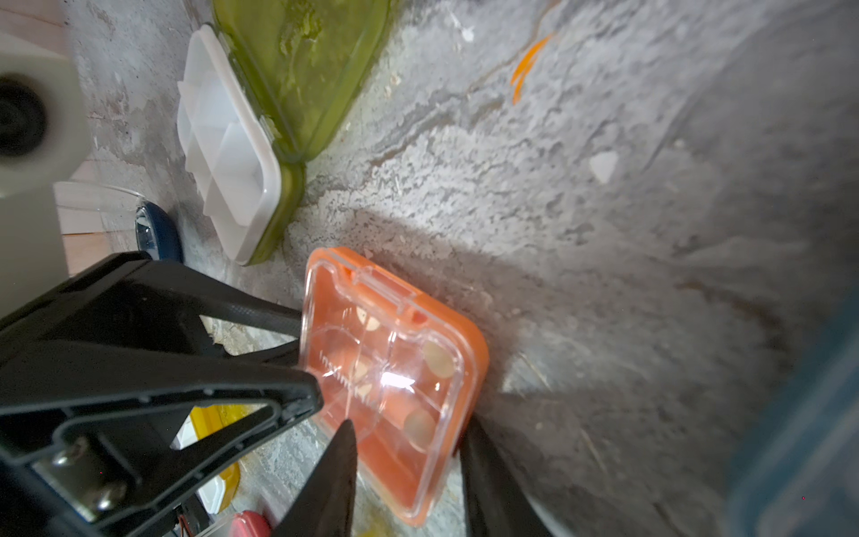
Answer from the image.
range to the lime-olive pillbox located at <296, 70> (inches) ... 4.8
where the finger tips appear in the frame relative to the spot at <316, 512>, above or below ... above
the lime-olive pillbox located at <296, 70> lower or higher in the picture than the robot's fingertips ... higher
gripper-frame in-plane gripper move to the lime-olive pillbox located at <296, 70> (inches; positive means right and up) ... (-1.9, 3.9)
